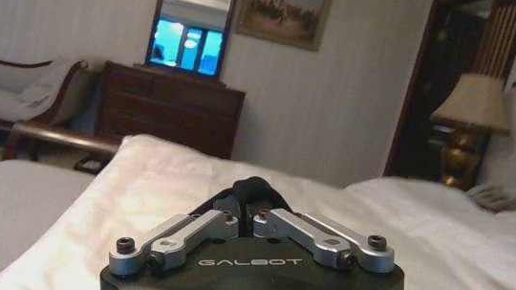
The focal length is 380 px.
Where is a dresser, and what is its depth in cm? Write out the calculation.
Position in the image: (192, 113)
Edges: (101, 98), (237, 121)
Span in pixels = sqrt((237 - 101)^2 + (121 - 98)^2) = 138 px
Physical span ≈ 108.3 cm
Distance from the camera = focal length * physical span / span in pixels = 380 * 108.3 / 138 = 298.2 cm
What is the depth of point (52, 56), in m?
3.34
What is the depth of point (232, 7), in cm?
332.9
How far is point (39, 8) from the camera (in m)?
3.28
